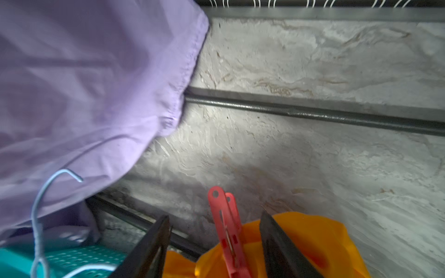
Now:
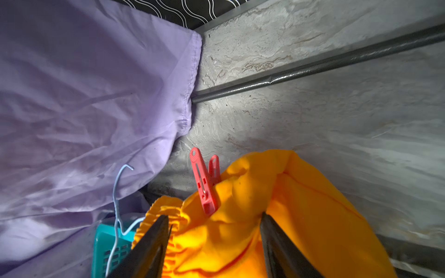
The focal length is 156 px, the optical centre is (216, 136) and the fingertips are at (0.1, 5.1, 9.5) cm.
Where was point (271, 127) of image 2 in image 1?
[276, 161]
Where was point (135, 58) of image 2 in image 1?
[120, 15]
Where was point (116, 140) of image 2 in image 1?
[61, 128]
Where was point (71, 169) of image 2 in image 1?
out of view
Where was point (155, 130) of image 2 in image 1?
[123, 120]
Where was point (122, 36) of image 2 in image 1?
out of view
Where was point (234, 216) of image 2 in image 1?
out of view
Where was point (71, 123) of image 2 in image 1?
out of view
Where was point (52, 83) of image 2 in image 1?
out of view
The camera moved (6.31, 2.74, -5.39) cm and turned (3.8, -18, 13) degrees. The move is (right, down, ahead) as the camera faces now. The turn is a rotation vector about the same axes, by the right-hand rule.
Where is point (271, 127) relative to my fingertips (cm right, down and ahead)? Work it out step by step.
In image 1: (276, 161)
Lens distortion: small
Corrected for the turn = (276, 161) rotated by (-3.8, 18, -13) degrees = (350, 154)
Disparity in x = 350 − 271 = 79 px
Pixels from centre = 350 − 216 = 134 px
Depth = (focal length × move right − pixels from centre × move ahead) ÷ disparity = (156 × 6.31 − 134 × (-5.39)) ÷ 79 = (984.36 − (-722.26)) ÷ 79 = 1706.62 ÷ 79 = 21.6 cm
Right of the camera ≈ 7.7 cm
Down from the camera ≈ -1.1 cm
From the fingertips = (right, down, depth) − fingertips = (7.7, -1.1, 21.6) − (0.1, 5.1, 9.5) = (7.6, -6.2, 12.1) cm
Is that point where the fingertips would close? no
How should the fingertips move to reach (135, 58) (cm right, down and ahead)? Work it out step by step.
In image 1: (120, 15)
Lens distortion: small
Corrected for the turn = (120, 15) rotated by (-3.8, 18, -13) degrees = (162, 61)
Disparity in x = 162 − 135 = 27 px
Pixels from centre = 162 − 216 = -54 px
Depth = (focal length × move right − pixels from centre × move ahead) ÷ disparity = (156 × 6.31 − (-54) × (-5.39)) ÷ 27 = (984.36 − 291.06) ÷ 27 = 693.3 ÷ 27 = 25.7 cm
Right of the camera ≈ -13.2 cm
Down from the camera ≈ -11.9 cm
From the fingertips = (right, down, depth) − fingertips = (-13.2, -11.9, 25.7) − (0.1, 5.1, 9.5) = (-13.3, -17.0, 16.2) cm
Is that point where the fingertips would close? no
